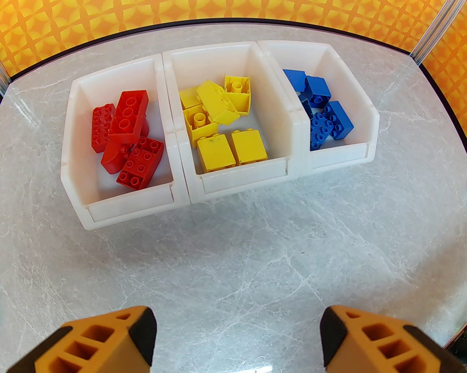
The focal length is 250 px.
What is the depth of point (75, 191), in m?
0.201
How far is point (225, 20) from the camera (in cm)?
42.0
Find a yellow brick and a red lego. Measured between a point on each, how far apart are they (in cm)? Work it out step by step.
Yellow brick: pixel (249, 149), depth ≈ 26.3 cm
Red lego: pixel (136, 174), depth ≈ 25.6 cm
Gap across the image ≈ 12.6 cm
Depth gap = 26.3 − 25.6 = 0.7 cm
Straight-line distance = √(gap across the image² + depth gap²) = √(12.6² + 0.7²) = 12.6 cm
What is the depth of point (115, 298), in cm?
23.0
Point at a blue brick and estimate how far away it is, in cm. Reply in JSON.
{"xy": [333, 112], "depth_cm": 29.8}
